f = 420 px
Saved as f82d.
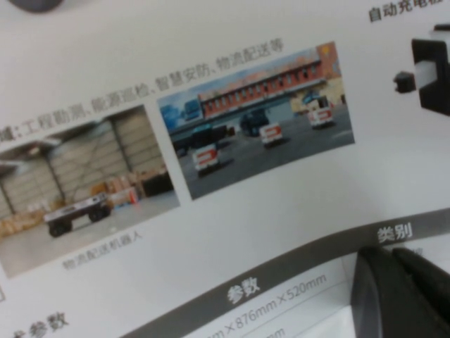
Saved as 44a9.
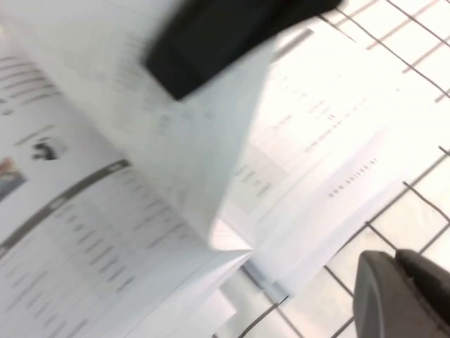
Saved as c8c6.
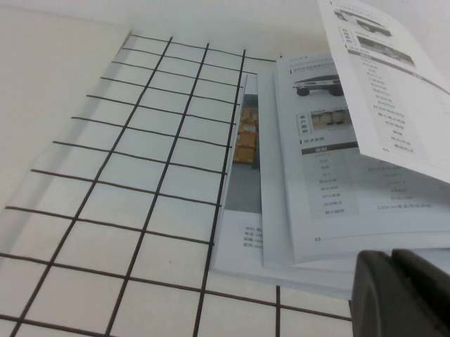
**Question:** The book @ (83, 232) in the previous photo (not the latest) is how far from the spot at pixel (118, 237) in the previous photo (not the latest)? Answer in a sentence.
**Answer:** The estimated distance from the book @ (83, 232) in the previous photo (not the latest) to the spot at pixel (118, 237) in the previous photo (not the latest) is 2.1 cm.

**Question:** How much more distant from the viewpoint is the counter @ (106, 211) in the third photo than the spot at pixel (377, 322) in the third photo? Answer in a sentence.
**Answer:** The difference in camera distance, the counter @ (106, 211) in the third photo minus the spot at pixel (377, 322) in the third photo, is 23.0 cm.

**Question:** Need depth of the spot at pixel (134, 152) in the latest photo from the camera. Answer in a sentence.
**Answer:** The distance from the camera to the spot at pixel (134, 152) in the latest photo is 37.1 cm.

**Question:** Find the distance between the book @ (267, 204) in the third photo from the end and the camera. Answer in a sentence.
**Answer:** The camera is separated from the book @ (267, 204) in the third photo from the end by 9.9 cm.

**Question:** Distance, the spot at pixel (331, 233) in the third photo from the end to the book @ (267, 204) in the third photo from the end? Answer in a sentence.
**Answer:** The vector from the spot at pixel (331, 233) in the third photo from the end to the book @ (267, 204) in the third photo from the end has a length of 1.9 cm.

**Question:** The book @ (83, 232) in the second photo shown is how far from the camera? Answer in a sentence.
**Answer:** The camera's distance to the book @ (83, 232) in the second photo shown comes out to 25.5 cm.

